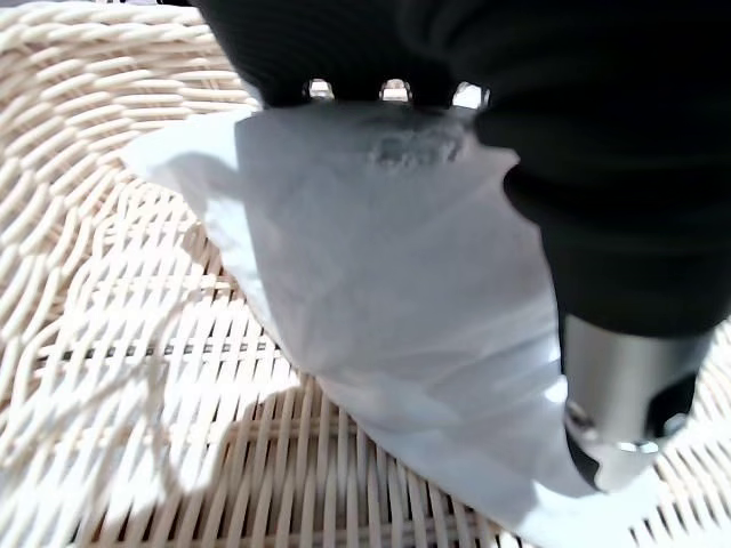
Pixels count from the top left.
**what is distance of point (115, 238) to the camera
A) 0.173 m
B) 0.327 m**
A) 0.173 m

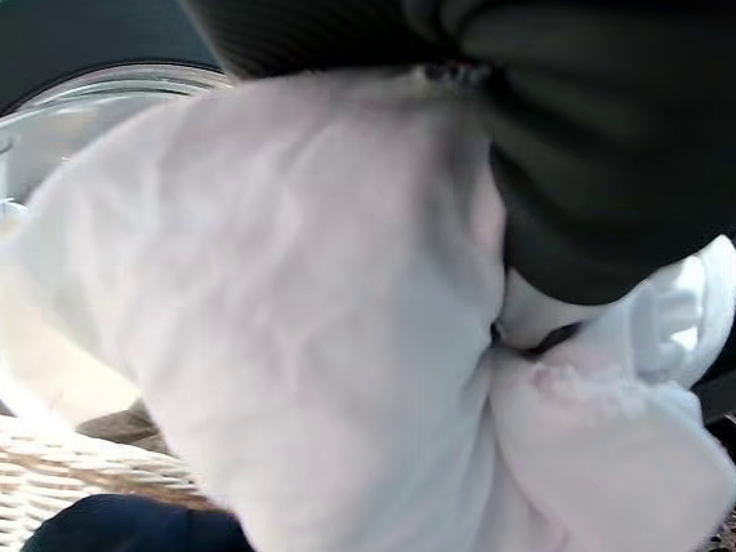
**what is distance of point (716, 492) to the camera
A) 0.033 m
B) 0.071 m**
B) 0.071 m

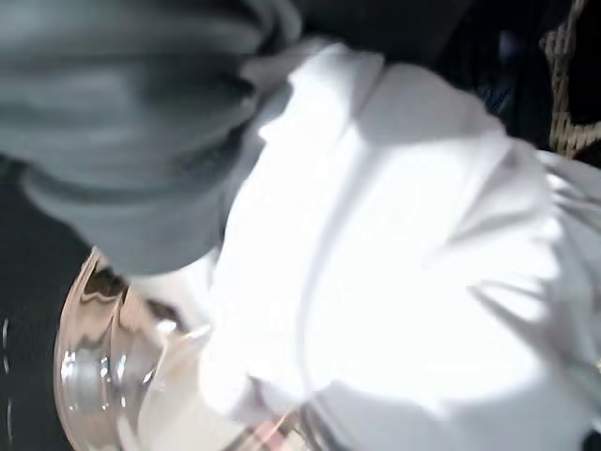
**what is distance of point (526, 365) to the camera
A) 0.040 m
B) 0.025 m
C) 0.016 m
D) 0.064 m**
D) 0.064 m

